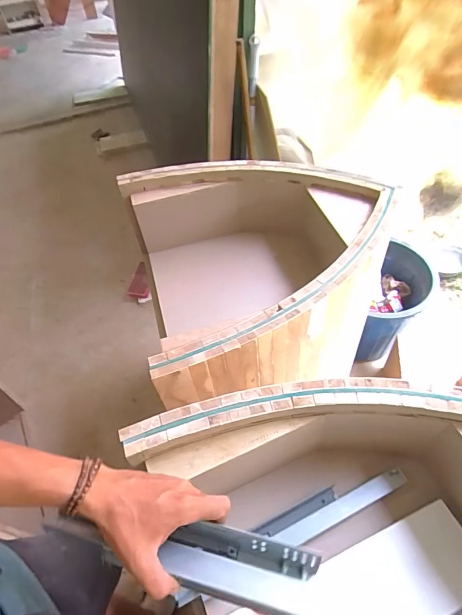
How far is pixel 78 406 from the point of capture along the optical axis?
1775 mm

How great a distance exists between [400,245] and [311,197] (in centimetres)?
67.1

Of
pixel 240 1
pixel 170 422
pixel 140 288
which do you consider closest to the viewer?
pixel 170 422

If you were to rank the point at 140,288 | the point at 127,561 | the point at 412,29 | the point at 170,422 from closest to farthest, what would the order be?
1. the point at 127,561
2. the point at 170,422
3. the point at 412,29
4. the point at 140,288

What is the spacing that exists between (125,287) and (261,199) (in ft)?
4.457

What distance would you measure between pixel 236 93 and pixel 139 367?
1.208m

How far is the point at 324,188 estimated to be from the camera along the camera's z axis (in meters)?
0.931

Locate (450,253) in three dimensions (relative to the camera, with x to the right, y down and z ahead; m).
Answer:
(1.244, -0.304, 2.211)

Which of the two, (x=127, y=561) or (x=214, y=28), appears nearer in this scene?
(x=127, y=561)

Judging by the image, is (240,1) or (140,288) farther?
(140,288)

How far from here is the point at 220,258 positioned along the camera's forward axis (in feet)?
3.666

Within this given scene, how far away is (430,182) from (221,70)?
39.60 inches

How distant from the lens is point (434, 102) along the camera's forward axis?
139.1cm

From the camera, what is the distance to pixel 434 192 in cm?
164.2

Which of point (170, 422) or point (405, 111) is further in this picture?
point (405, 111)

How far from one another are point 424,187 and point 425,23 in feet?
1.931

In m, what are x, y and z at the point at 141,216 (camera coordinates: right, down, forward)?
(-0.240, -0.244, 1.045)

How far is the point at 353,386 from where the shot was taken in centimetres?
56.7

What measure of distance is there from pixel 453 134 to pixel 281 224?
3.062 ft

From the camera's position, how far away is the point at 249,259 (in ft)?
3.577

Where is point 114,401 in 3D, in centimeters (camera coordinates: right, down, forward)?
(-51.6, 41.5, 173.4)

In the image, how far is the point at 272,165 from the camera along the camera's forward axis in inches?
37.53

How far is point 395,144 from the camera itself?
1.620 meters
